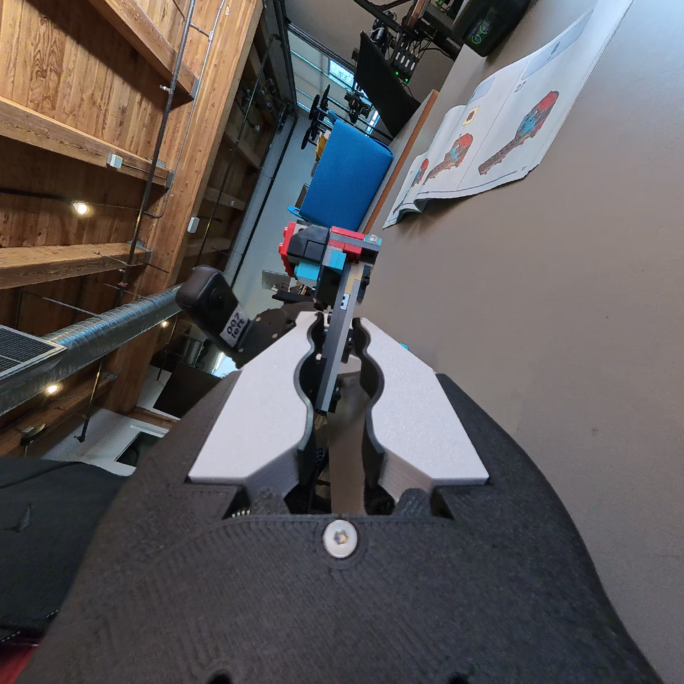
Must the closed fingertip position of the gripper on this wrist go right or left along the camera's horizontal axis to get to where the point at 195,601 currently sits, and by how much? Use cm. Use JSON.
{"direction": "left", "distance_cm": 2.1}

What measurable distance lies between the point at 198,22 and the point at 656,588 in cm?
571.4

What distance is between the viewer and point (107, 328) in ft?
10.17

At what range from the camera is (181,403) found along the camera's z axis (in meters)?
2.34

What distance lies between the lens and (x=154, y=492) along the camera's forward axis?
60 millimetres

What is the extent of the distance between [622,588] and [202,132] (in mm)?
5371

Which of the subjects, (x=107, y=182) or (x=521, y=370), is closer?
(x=521, y=370)

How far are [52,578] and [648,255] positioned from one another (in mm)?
401

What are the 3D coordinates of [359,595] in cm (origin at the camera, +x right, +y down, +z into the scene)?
(0.3, 3.9, 4.4)

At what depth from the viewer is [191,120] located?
3975 millimetres

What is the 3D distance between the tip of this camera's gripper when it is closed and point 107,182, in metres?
4.75

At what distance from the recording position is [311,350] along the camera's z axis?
0.10 m

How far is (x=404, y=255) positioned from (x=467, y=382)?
24.0 centimetres

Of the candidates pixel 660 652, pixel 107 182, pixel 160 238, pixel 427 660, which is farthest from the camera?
pixel 160 238

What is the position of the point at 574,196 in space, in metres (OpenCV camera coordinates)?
(0.118, -0.074, 0.145)

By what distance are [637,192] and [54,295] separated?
15.974ft

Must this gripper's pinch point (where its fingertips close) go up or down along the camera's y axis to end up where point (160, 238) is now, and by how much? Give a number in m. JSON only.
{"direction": "up", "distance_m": 1.601}

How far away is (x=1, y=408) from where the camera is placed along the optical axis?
7.014ft

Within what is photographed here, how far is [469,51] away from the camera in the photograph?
1.636ft

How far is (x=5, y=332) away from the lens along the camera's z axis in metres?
2.25

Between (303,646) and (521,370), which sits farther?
(521,370)

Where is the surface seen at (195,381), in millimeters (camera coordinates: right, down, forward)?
(-1222, 325, 2392)

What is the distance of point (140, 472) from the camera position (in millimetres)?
64

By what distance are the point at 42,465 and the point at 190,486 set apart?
37.7 cm

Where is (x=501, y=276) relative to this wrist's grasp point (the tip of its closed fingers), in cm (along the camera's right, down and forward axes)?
(9.7, -2.5, 1.9)

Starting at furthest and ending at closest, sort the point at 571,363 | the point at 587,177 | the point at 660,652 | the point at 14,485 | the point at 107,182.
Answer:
the point at 107,182
the point at 14,485
the point at 587,177
the point at 571,363
the point at 660,652

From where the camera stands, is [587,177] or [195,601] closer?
[195,601]
